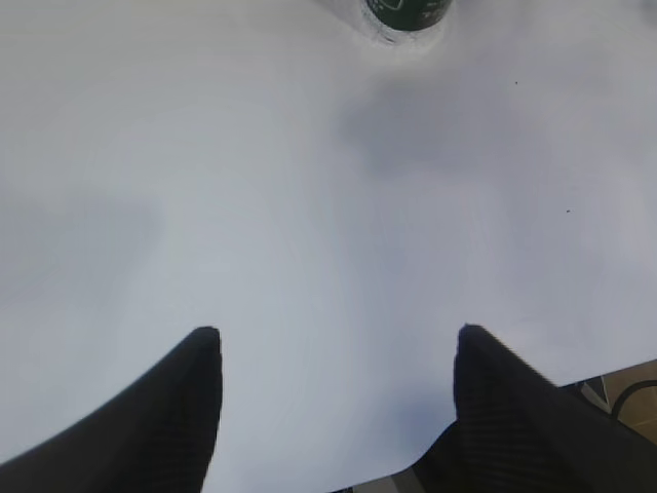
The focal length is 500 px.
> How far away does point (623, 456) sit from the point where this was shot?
2.7 inches
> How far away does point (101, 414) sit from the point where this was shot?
3.2 inches
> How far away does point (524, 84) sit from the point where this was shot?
14.6 inches
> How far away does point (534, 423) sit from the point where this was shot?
3.1 inches
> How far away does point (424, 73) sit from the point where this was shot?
14.4 inches
